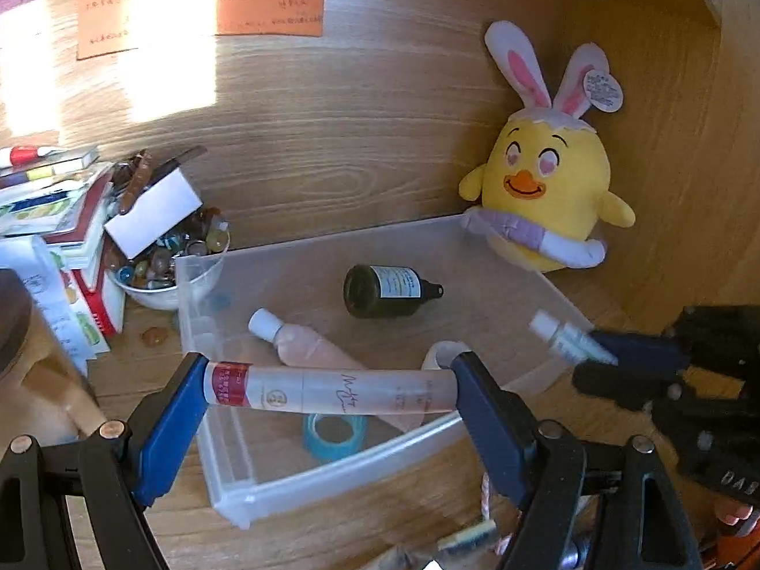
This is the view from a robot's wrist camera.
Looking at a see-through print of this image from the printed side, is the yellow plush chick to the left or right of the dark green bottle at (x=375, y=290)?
Right.
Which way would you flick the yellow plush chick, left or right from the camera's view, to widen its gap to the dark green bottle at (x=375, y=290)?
Right.
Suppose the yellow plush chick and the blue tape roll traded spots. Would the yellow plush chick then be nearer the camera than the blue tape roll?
Yes.
